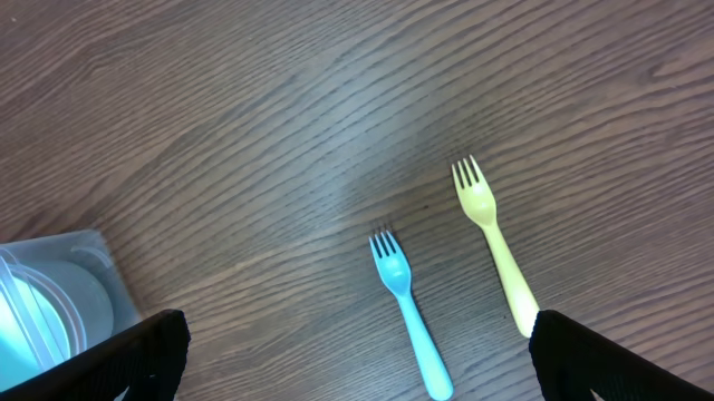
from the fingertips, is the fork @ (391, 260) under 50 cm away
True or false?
True.
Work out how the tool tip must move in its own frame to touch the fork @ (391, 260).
2.9 cm to the right; 9.6 cm down; 17.6 cm forward.
